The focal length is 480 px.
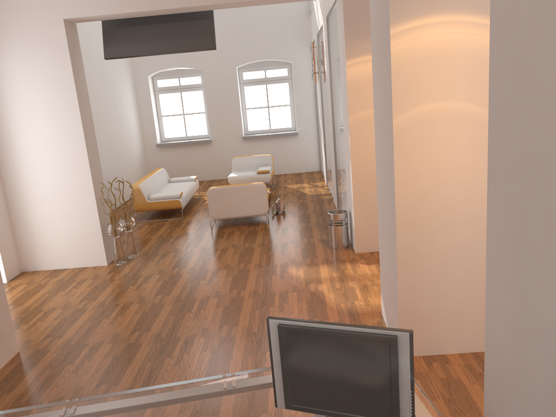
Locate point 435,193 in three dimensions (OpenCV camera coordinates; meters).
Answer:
(1.07, -0.10, 3.25)

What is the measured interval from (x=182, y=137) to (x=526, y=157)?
11219 mm

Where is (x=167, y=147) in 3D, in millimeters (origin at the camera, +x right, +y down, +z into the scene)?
(-2704, -1495, 11782)

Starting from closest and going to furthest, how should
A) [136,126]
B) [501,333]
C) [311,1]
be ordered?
[501,333], [311,1], [136,126]

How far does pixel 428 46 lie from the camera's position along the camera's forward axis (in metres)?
3.03

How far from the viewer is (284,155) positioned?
11.8m

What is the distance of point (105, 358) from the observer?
391cm

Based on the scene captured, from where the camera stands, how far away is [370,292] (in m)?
4.70

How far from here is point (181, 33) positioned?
5905mm

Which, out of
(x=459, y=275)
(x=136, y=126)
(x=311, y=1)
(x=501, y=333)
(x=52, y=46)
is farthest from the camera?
(x=136, y=126)

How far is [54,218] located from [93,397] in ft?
14.7

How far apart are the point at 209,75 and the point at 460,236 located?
917cm

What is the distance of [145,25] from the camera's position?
19.4 feet

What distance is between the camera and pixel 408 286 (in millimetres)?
3415

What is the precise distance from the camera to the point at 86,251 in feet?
20.2

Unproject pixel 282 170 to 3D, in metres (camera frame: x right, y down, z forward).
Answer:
(0.10, -0.93, 11.87)

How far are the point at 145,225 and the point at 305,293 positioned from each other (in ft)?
13.7

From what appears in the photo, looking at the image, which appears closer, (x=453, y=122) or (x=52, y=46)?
(x=453, y=122)

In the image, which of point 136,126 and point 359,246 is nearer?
point 359,246

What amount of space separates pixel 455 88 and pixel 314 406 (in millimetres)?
2234

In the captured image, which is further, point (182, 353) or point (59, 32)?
point (59, 32)

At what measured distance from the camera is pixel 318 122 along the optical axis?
11.5 metres

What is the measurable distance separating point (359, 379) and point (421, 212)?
1.84 meters
